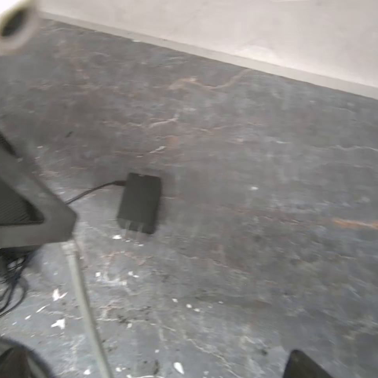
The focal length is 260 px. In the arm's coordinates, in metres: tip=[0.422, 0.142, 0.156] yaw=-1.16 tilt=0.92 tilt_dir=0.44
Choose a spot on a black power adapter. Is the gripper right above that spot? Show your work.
Black power adapter: pixel (139, 202)
Where the gripper would land: (161, 353)
Offset right in the image ≈ -0.018 m
Offset up in the image ≈ 0.122 m
Image right, in the arm's axes = (cos(yaw), sin(yaw)) = (cos(-1.16), sin(-1.16)) = (0.399, -0.917)
Image up, in the arm's axes = (-sin(yaw), cos(yaw)) = (0.917, 0.399)
Move = offset right · image right + offset up · image up = -0.018 · (0.399, -0.917) + 0.122 · (0.917, 0.399) = (0.105, 0.065) m
Target = tip + move = (0.422, 0.142) + (0.105, 0.065) = (0.527, 0.207) m
Length of the move = √(0.105² + 0.065²) = 0.123 m
Lined up (within 0.02 m)? 0.123 ≥ 0.02, so no
